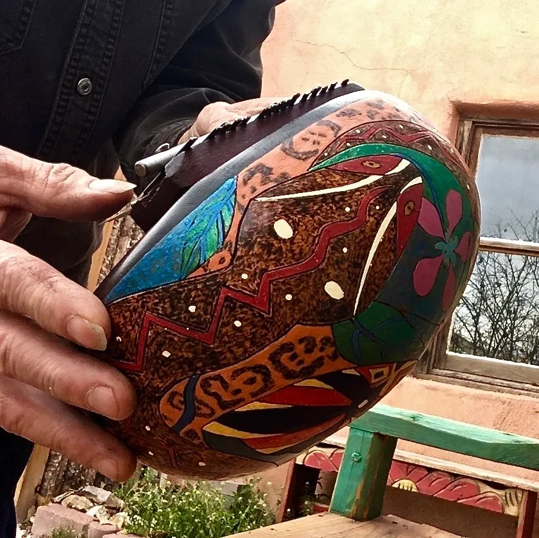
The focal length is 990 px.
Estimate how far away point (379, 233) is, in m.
0.418
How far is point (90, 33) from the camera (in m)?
0.595
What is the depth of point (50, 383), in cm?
41.4
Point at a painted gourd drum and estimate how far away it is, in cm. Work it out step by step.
Location: (289, 279)
Edges: (138, 455), (427, 122)
Apparent size = sqrt((427 - 138)**2 + (455 - 122)**2) = 441 px
Real size ~ 19.0 cm
Distance = focal length * real size / apparent size = 990 * 19.0 / 441 = 42.7 cm
